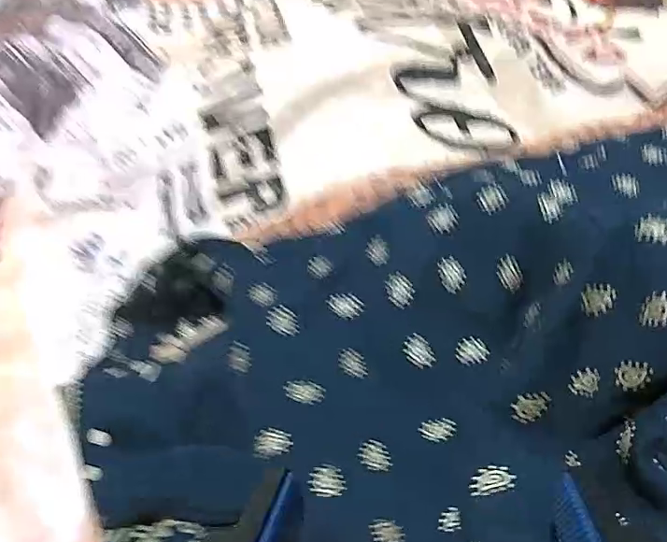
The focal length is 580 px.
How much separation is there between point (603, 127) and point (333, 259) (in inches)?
7.46

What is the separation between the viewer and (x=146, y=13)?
528 mm

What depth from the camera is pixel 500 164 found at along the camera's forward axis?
0.859 feet

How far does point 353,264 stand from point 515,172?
0.286ft

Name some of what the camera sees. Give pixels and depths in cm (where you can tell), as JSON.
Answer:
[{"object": "printed bed blanket", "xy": [335, 62], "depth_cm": 34.9}, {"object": "navy garment", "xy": [522, 342]}]

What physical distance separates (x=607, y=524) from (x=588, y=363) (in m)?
0.083

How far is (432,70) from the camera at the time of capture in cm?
35.1

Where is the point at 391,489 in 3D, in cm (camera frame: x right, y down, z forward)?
(1.7, 6.9, 17.3)

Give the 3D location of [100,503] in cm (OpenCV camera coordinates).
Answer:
(-11.4, 10.4, 23.9)

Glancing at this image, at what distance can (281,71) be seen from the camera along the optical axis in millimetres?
349

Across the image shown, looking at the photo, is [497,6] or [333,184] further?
[497,6]

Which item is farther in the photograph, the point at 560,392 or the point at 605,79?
the point at 605,79

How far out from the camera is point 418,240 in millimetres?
239

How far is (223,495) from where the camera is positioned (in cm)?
21.0

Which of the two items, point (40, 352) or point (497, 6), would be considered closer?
point (40, 352)

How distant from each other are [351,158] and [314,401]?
173mm

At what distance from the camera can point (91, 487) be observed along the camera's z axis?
253 millimetres

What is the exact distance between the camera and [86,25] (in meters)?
0.520
